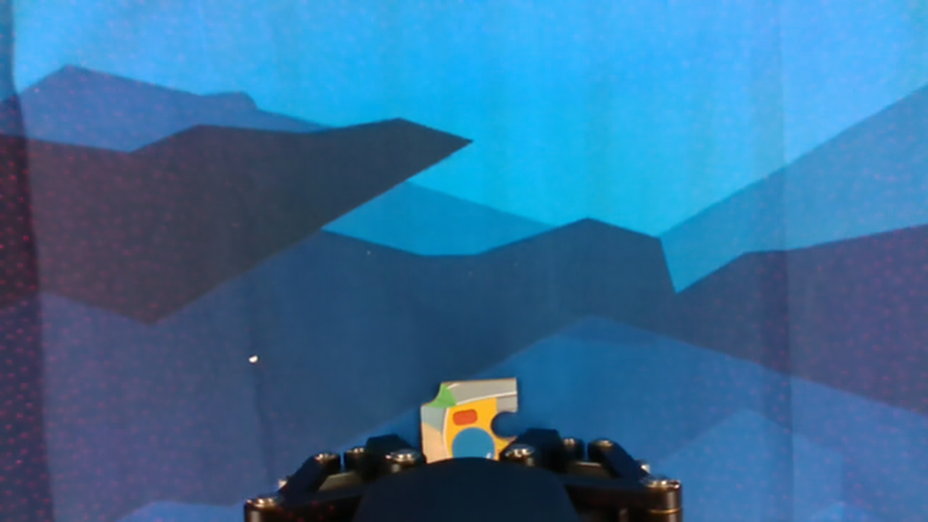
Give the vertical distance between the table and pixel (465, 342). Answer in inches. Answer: Approx. 0 in.
